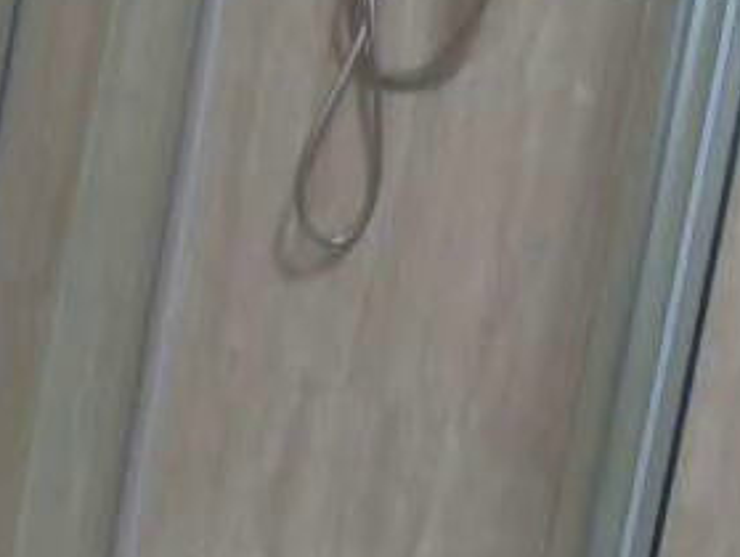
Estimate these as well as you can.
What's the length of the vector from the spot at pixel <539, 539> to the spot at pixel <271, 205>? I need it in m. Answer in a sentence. Between the spot at pixel <539, 539> and the spot at pixel <271, 205>, the distance is 0.545 meters.
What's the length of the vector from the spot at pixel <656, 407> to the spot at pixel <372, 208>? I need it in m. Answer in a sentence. Between the spot at pixel <656, 407> and the spot at pixel <372, 208>, the distance is 0.565 meters.
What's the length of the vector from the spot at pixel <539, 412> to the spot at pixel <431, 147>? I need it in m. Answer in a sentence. Between the spot at pixel <539, 412> and the spot at pixel <431, 147>, the distance is 0.335 meters.
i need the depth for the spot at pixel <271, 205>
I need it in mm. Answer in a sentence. The camera is separated from the spot at pixel <271, 205> by 1320 millimeters.
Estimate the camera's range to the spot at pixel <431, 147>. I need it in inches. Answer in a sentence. The depth of the spot at pixel <431, 147> is 51.0 inches.
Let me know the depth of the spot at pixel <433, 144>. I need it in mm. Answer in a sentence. The spot at pixel <433, 144> has a depth from the camera of 1296 millimeters.
